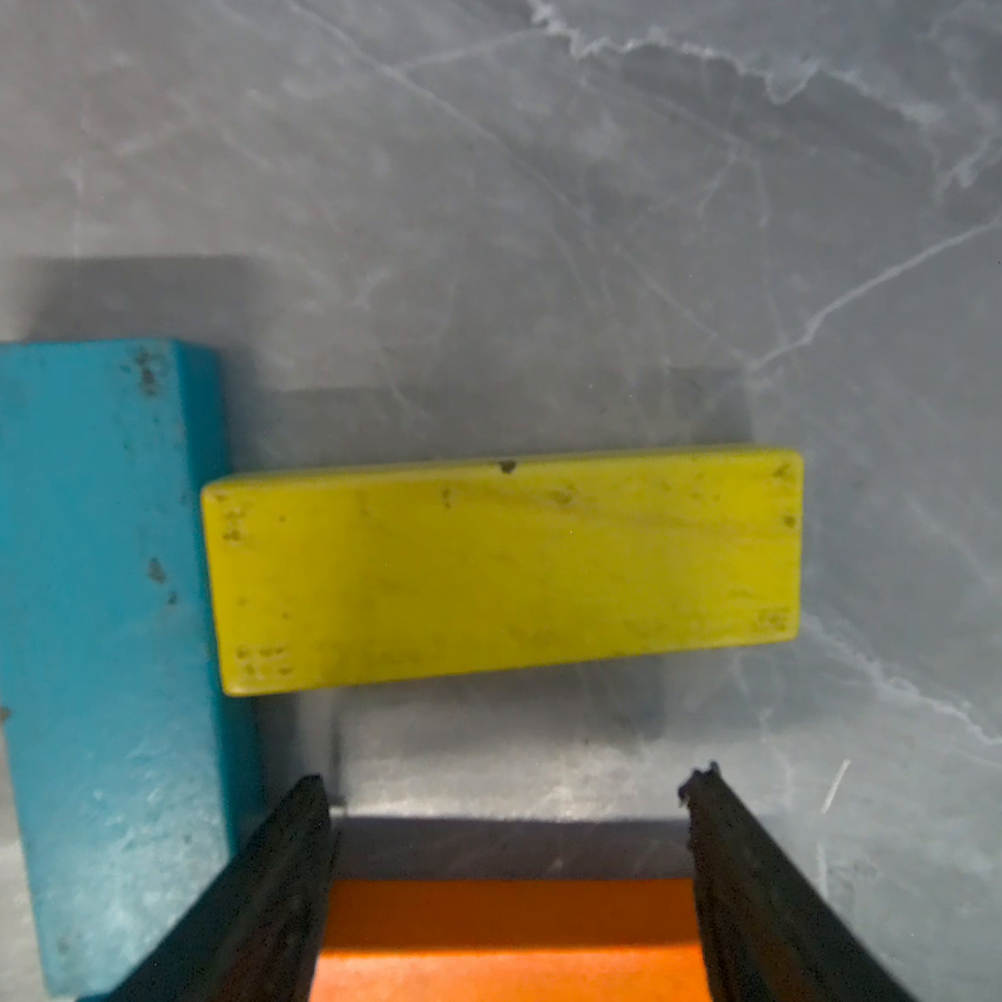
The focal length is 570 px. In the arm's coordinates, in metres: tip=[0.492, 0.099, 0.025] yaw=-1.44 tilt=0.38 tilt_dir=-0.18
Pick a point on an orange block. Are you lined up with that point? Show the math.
Orange block: at (508, 944)
Going straight down, the gripper lands at: (508, 768)
Offset right in the image ≈ -0.001 m
Offset up in the image ≈ -0.022 m
Image right, in the arm's axes = (cos(yaw), sin(yaw)) = (cos(-1.44), sin(-1.44)) = (0.130, -0.991)
Image up, in the arm's axes = (-sin(yaw), cos(yaw)) = (0.991, 0.130)
Move = offset right · image right + offset up · image up = -0.001 · (0.130, -0.991) + (-0.022) · (0.991, 0.130) = (-0.022, -0.002) m
Target = tip + move = (0.492, 0.099) + (-0.022, -0.002) = (0.470, 0.097) m
Distance to move = √((-0.022)² + (-0.002)²) = 0.022 m
Lined up (within 0.02 m)? 0.022 ≥ 0.02, so no
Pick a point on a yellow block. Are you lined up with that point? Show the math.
Yellow block: at (505, 568)
Going straight down, the gripper lands at: (508, 768)
Offset right in the image ≈ -0.002 m
Offset up in the image ≈ 0.040 m
Image right, in the arm's axes = (cos(yaw), sin(yaw)) = (cos(-1.44), sin(-1.44)) = (0.130, -0.991)
Image up, in the arm's axes = (-sin(yaw), cos(yaw)) = (0.991, 0.130)
Move = offset right · image right + offset up · image up = -0.002 · (0.130, -0.991) + 0.040 · (0.991, 0.130) = (0.039, 0.007) m
Target = tip + move = (0.492, 0.099) + (0.039, 0.007) = (0.531, 0.106) m
Distance to move = √(0.039² + 0.007²) = 0.040 m
Lined up (within 0.02 m)? 0.040 ≥ 0.02, so no
